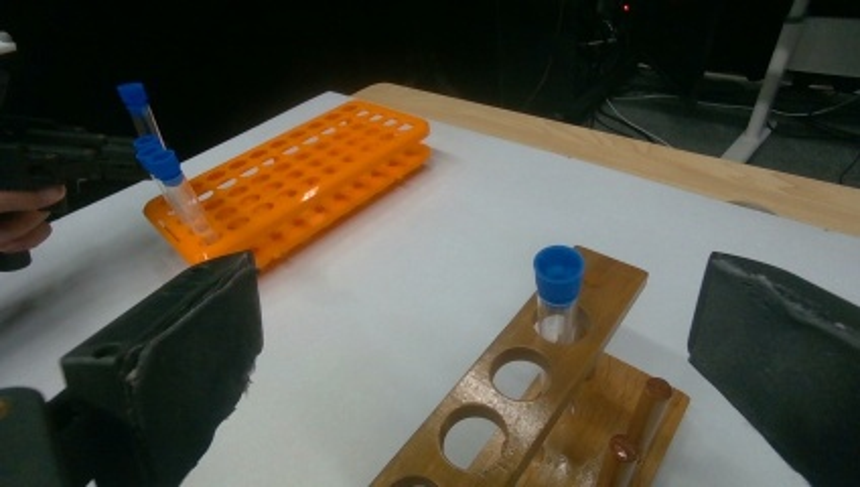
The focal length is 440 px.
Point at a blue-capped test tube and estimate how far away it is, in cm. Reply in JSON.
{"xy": [560, 262], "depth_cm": 15.2}
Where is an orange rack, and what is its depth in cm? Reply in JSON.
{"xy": [276, 195], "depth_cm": 36.2}
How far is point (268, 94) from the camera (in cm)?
121.0
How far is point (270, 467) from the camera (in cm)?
23.7
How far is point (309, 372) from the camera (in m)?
0.280
